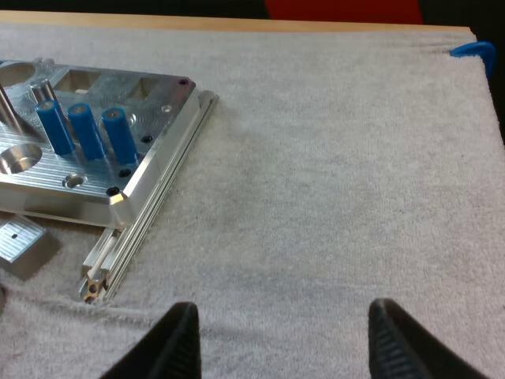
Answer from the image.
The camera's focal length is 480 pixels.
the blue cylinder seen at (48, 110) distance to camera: 40 centimeters
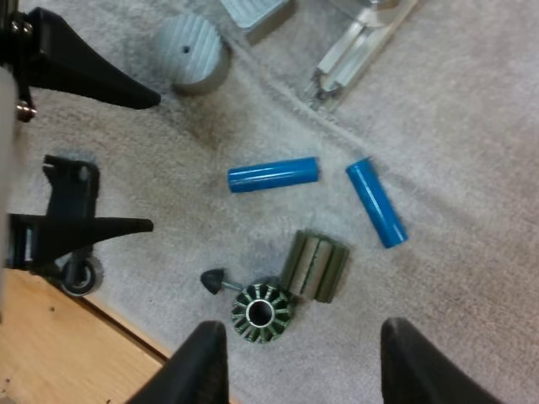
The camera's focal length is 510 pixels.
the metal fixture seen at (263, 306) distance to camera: 34 centimeters
